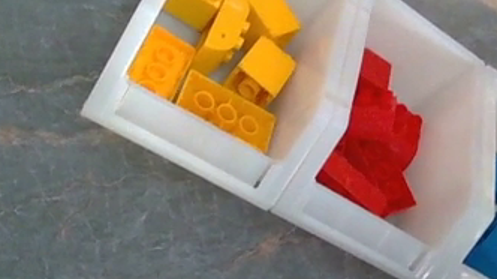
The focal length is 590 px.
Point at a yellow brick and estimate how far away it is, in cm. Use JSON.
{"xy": [207, 99], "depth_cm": 36.8}
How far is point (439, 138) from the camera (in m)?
0.450
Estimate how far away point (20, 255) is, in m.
0.290
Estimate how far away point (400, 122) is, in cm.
46.2
